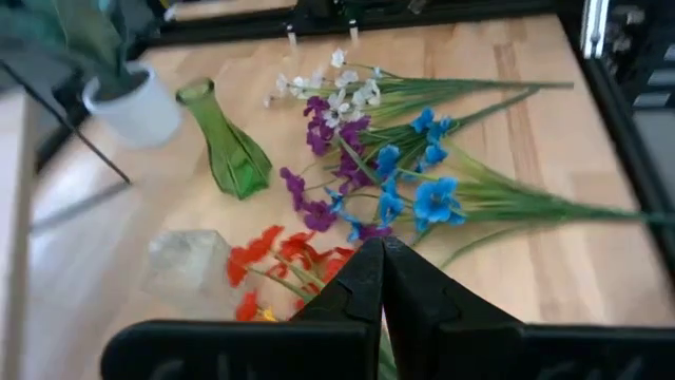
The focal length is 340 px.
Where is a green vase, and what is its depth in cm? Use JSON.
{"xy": [239, 163], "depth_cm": 37.2}
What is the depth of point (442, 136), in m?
0.386
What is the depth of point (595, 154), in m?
0.345
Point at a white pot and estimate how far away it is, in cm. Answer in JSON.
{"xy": [141, 115], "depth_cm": 44.6}
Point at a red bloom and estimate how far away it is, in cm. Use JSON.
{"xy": [247, 309], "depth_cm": 29.2}
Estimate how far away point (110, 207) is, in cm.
42.2
